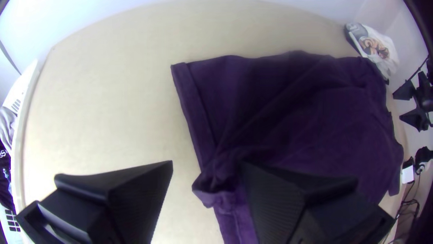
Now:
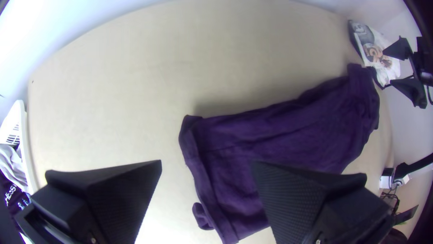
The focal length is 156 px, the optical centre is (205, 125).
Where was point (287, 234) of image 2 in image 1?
on the gripper
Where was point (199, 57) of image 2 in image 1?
[199, 25]
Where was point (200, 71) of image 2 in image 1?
[199, 32]
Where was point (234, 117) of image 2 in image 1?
moved
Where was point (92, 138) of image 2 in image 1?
[91, 76]
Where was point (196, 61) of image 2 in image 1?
[196, 27]
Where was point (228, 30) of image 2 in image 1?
[225, 14]
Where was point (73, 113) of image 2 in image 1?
[82, 61]
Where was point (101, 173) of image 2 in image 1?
on the gripper
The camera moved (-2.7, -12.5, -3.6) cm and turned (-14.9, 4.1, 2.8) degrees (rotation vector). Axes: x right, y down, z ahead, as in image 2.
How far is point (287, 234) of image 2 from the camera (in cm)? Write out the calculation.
Match in image 1: it moves with the camera, so can't triangulate
Depth ≈ 5.9 cm
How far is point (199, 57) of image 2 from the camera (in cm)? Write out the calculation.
Match in image 1: (199, 25)
Lens distortion: too large to triangulate
Depth ≈ 21.3 cm
